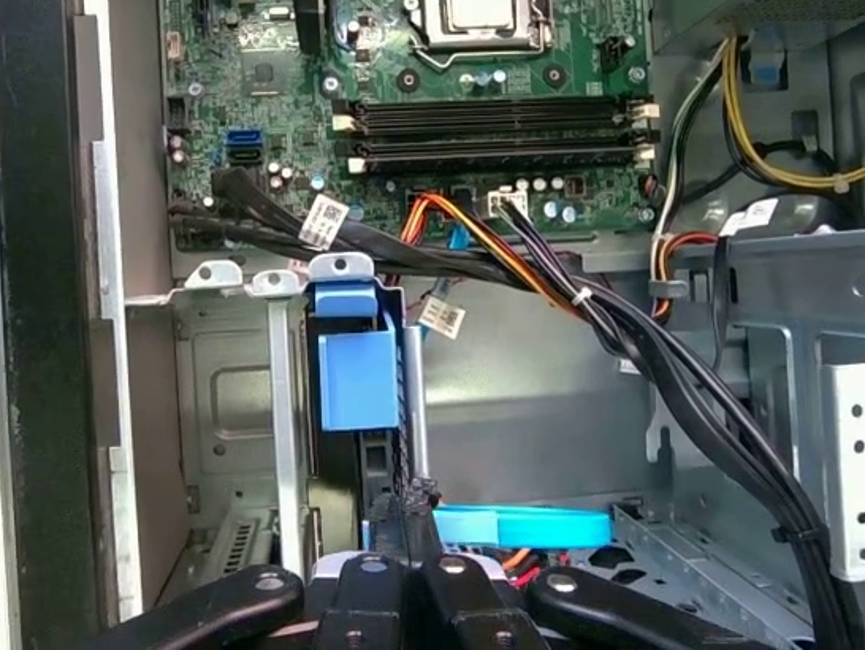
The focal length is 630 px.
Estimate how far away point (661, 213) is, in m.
0.315
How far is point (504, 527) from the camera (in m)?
0.199
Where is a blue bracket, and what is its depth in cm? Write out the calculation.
Pixel: (463, 523)
Endpoints: (522, 546), (523, 508)
Span in the image = sqrt((523 - 522)**2 + (546 - 508)**2) = 38 px
True span ~ 1.1 cm
Depth = focal length * true span / span in the image = 630 * 1.1 / 38 = 18.2 cm
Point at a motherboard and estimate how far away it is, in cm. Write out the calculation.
Pixel: (374, 48)
Endpoints: (165, 62), (647, 62)
Span in the image = 647 - 165 = 482 px
True span ~ 24.4 cm
Depth = focal length * true span / span in the image = 630 * 24.4 / 482 = 31.9 cm
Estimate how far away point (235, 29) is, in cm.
30.7
